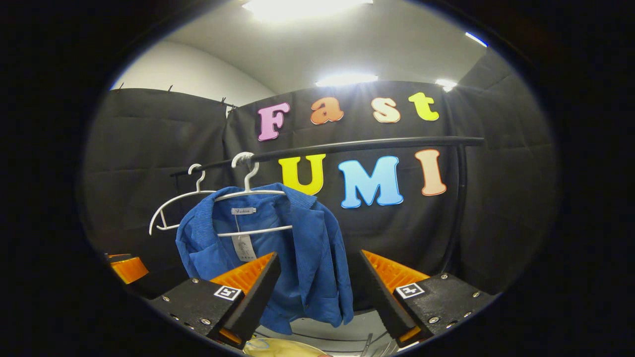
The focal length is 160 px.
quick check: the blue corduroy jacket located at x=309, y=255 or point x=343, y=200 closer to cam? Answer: the blue corduroy jacket located at x=309, y=255
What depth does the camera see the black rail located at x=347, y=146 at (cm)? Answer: 24.7 centimetres
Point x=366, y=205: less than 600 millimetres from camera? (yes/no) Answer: no
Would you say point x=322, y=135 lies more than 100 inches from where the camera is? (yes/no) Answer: no
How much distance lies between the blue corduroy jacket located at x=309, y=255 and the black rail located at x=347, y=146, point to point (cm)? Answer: 28.0 centimetres
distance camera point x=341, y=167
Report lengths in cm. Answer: 96.3 centimetres
